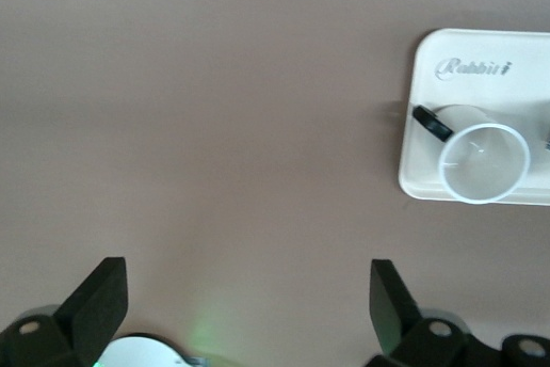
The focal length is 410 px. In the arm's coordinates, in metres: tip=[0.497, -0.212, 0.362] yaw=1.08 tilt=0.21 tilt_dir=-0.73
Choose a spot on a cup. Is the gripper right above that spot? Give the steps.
Cup: pixel (482, 163)
Where the gripper would land: (280, 88)
Offset right in the picture ≈ 0.254 m
Offset up in the picture ≈ -0.096 m
Picture right, in the arm's axes = (cos(yaw), sin(yaw)) = (cos(1.08), sin(1.08)) = (0.471, 0.882)
Picture up, in the arm's axes = (-sin(yaw), cos(yaw)) = (-0.882, 0.471)
Move = offset right × picture right + offset up × picture up = 0.254 × (0.471, 0.882) + (-0.096) × (-0.882, 0.471) = (0.204, 0.179) m
Target = tip + move = (0.497, -0.212) + (0.204, 0.179) = (0.701, -0.033) m
Distance to move = √(0.204² + 0.179²) = 0.271 m
Lined up (within 0.02 m)? 0.271 ≥ 0.02, so no
